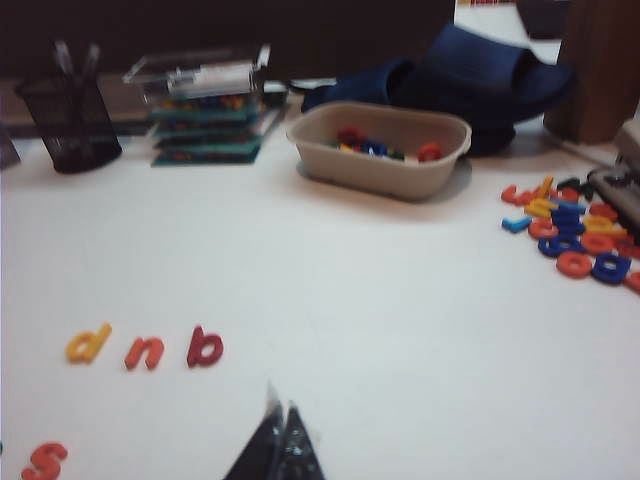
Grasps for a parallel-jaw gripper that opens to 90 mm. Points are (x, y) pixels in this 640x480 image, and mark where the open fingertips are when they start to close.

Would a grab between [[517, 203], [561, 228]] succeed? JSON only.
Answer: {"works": false, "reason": "misses"}

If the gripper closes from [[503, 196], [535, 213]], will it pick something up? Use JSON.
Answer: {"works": false, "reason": "misses"}

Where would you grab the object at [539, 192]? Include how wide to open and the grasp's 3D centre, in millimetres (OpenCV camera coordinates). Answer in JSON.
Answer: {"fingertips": [[526, 185], [559, 201]], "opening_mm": 37, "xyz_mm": [208, -43, 439]}

